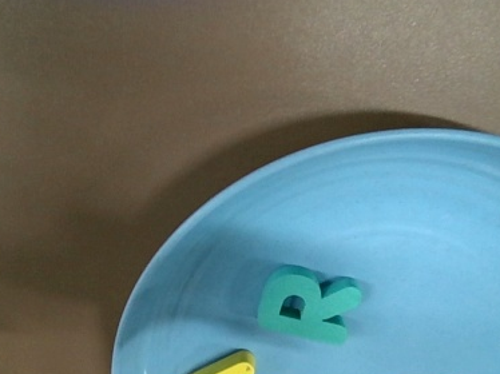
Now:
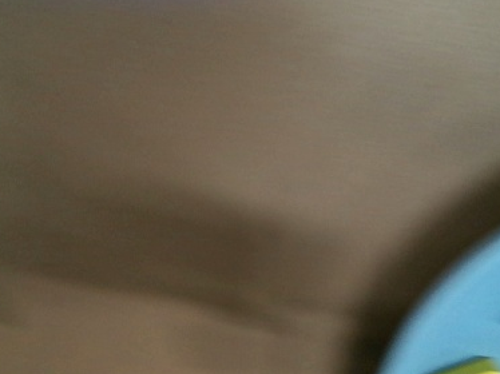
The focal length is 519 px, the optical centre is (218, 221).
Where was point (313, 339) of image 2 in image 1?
[81, 339]
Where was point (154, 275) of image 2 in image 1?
out of view
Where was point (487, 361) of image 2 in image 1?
[243, 353]
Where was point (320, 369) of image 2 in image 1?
[96, 369]
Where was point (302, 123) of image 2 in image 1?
[17, 132]
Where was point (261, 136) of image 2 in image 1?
out of view
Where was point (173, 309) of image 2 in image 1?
out of view
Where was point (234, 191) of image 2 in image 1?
out of view
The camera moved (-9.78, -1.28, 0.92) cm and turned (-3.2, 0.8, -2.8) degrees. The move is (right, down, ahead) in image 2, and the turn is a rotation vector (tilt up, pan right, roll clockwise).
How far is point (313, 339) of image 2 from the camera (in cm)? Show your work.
Match in image 1: (81, 339)
Lens distortion: small
Corrected for the turn = (81, 339) rotated by (3.2, -0.8, 2.8) degrees = (70, 302)
Parallax in x = 70 - 313 = -243 px
Pixels from centre = 70 - 218 = -148 px
Depth = (focal length · move right - pixels from centre · move ahead) / parallax = (519 · (-9.78) - (-148) · 0.92) / (-243) = (-5075.82 - (-136.16)) / (-243) = -4939.66 / (-243) = 20.3 cm
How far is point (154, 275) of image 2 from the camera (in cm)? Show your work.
Match in image 1: out of view, so can't triangulate
Estimated depth ≈ 19.4 cm
